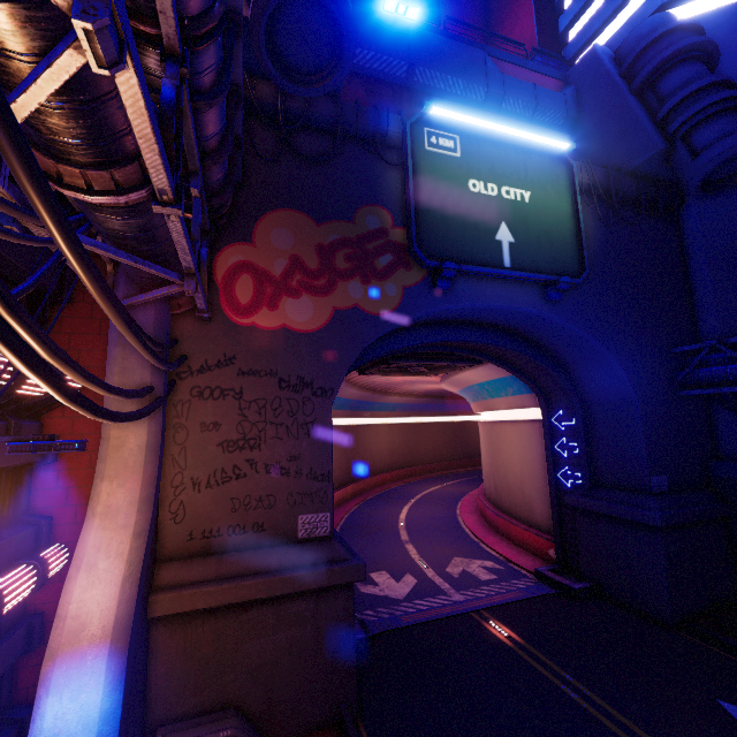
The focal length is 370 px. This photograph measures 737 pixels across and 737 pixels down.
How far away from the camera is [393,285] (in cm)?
1257

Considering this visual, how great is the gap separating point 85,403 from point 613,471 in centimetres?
1924

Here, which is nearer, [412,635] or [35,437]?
[35,437]

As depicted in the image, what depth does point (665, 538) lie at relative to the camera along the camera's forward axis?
46.9ft

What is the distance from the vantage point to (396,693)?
10.9 metres

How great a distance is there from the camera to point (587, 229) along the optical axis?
1608cm

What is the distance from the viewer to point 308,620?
32.0 feet

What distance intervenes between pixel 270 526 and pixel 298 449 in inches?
86.6

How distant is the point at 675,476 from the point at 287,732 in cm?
1694

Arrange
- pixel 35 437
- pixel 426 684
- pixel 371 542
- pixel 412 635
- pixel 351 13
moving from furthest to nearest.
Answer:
pixel 371 542
pixel 412 635
pixel 426 684
pixel 351 13
pixel 35 437

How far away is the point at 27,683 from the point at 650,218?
28.3m

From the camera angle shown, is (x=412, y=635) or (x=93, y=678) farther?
(x=412, y=635)

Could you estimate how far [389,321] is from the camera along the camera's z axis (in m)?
12.3

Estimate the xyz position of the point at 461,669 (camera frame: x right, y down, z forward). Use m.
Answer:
(2.99, 9.70, 11.87)

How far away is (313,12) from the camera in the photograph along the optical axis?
874 cm

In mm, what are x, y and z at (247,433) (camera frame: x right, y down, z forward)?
(-3418, 1830, 10367)

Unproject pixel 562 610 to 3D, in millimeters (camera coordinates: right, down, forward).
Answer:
(8026, 10027, 15242)

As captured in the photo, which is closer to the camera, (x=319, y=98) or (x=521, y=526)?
(x=319, y=98)

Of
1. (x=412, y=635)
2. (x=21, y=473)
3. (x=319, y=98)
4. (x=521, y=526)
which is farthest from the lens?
(x=521, y=526)

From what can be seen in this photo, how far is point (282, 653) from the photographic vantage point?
9.46 meters

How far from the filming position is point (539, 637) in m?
13.5

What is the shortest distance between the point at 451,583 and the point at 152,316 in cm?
1774

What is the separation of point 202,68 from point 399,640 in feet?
56.1
